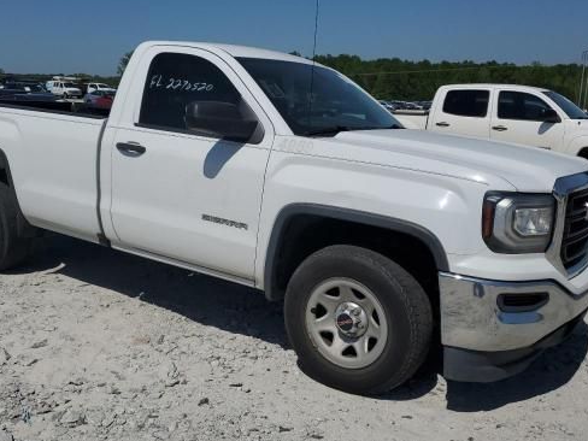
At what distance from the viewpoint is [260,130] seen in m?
3.85

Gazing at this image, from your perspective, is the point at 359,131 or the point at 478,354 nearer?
the point at 478,354

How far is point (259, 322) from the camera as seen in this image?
4775 millimetres

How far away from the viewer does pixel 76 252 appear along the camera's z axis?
6.37 m

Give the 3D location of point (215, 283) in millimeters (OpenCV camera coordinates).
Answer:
(-664, 532, 5518)

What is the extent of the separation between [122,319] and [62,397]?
1.19 meters

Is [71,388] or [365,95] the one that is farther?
[365,95]

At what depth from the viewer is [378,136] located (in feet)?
12.9

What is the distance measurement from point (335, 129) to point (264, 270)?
981 millimetres

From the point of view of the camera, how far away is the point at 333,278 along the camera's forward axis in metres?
3.59

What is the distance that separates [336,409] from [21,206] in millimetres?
3073

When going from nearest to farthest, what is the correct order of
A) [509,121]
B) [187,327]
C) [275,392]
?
[275,392] → [187,327] → [509,121]

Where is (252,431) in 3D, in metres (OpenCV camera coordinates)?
(-0.21, 1.06, 3.29)

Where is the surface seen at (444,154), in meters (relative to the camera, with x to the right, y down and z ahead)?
(0.80, -0.35, 3.56)

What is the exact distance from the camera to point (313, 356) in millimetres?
3735

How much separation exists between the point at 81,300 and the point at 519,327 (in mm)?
3266

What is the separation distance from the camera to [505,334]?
3.23 m

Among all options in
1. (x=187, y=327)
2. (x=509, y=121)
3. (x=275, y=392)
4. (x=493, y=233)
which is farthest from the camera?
(x=509, y=121)

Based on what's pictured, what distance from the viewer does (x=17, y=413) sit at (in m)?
3.30

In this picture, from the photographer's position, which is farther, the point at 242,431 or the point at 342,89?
the point at 342,89

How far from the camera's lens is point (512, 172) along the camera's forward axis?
3.32 metres

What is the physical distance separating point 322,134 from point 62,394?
208 centimetres

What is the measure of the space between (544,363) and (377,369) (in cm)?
140
